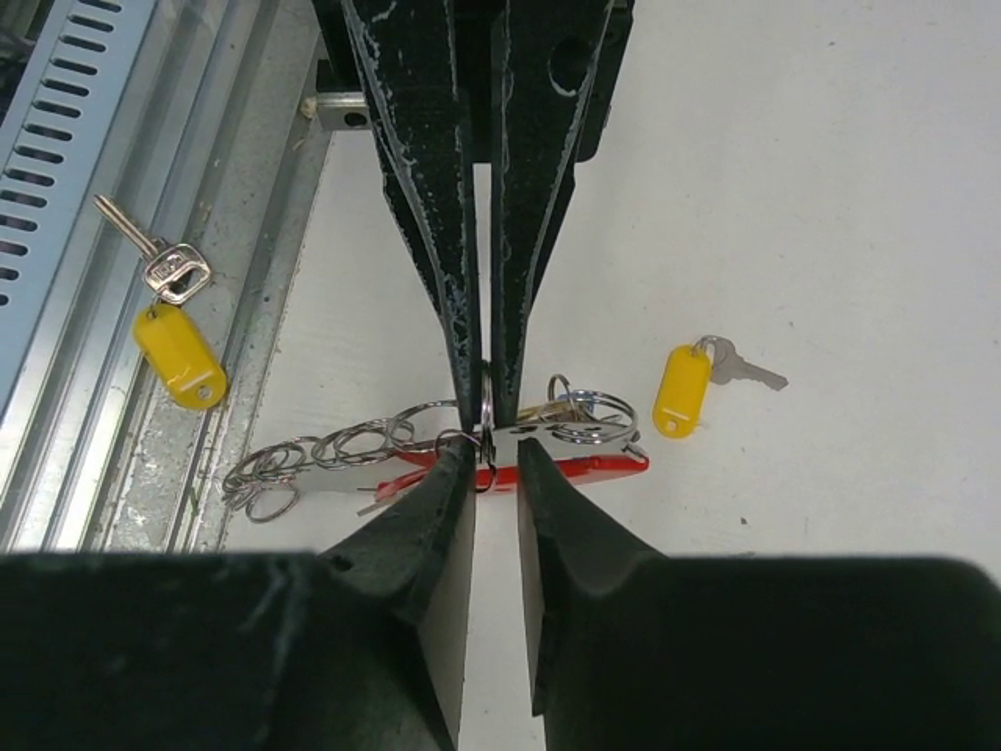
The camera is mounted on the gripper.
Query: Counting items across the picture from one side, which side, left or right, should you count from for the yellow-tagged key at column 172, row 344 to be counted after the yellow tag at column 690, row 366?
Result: right
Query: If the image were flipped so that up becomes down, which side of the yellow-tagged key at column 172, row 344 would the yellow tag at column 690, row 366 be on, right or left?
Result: right
